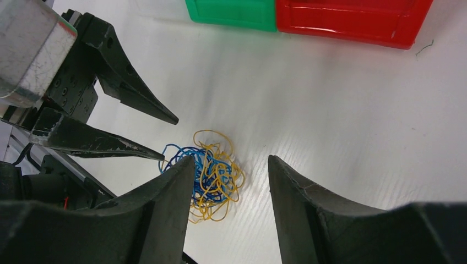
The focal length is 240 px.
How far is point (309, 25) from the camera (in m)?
0.22
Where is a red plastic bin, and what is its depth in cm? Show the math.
Pixel: (381, 22)
Endpoints: (277, 24), (421, 24)
Apparent size = 421 - 277 = 144 px
True size ≈ 11.8 cm
Depth = focal length * true size / apparent size = 240 * 11.8 / 144 = 19.7 cm
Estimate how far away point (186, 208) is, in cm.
12.3
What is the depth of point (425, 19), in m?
0.21
